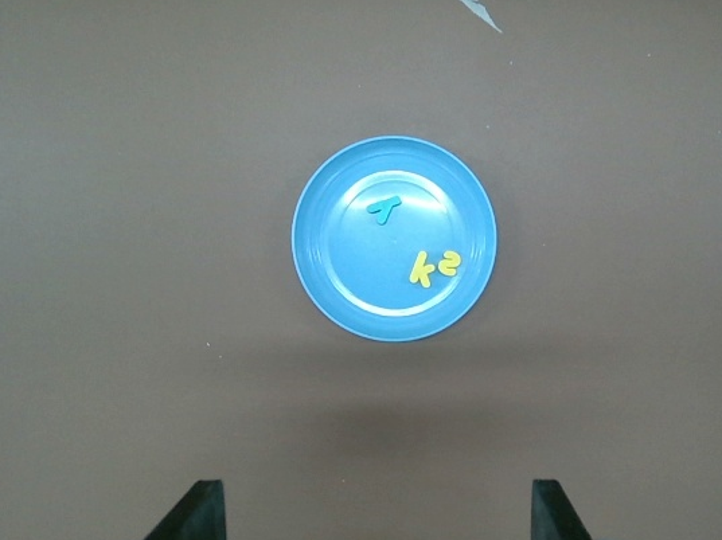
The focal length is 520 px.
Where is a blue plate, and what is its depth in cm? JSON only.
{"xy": [395, 241], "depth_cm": 52.1}
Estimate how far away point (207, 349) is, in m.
0.54
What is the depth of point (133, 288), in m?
0.53
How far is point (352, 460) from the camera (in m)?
0.55
